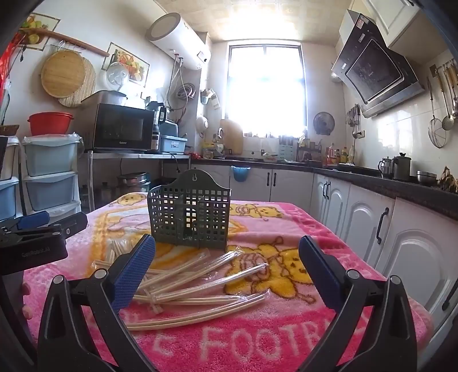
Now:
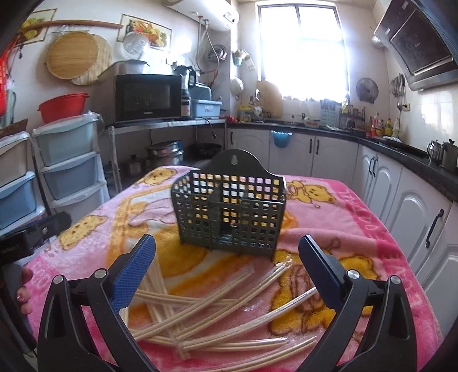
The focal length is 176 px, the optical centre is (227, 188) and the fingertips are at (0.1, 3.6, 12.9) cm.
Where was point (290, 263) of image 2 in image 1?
[239, 252]
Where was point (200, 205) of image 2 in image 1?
[168, 213]
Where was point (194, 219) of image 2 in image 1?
[163, 225]
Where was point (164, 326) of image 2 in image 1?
[141, 286]
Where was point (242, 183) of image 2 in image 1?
[200, 195]
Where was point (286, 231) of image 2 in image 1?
[236, 234]
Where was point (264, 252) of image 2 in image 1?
[218, 246]
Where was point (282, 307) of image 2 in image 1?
[233, 275]
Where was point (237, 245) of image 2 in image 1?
[196, 241]
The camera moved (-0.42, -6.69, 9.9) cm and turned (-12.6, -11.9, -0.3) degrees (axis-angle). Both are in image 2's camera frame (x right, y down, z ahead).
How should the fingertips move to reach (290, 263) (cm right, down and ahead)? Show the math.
Match in image 1: (239, 252)
Lens distortion: too large to triangulate
Depth by eye: about 25.7 cm
Right of the camera: about 10.4 cm
Down from the camera: about 12.3 cm
Offset = (right, down, depth) - fingertips = (10.4, 12.3, 25.7) - (0.1, 3.6, 12.9) = (10.3, 8.7, 12.8) cm
Is that point where the fingertips would close? no
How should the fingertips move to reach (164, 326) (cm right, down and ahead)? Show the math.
Match in image 1: (141, 286)
Lens distortion: too large to triangulate
Depth by eye: about 14.4 cm
Right of the camera: about -7.1 cm
Down from the camera: about 15.6 cm
Offset = (right, down, depth) - fingertips = (-7.1, 15.6, 14.4) - (0.1, 3.6, 12.9) = (-7.2, 12.0, 1.5) cm
Is that point where the fingertips would close? no
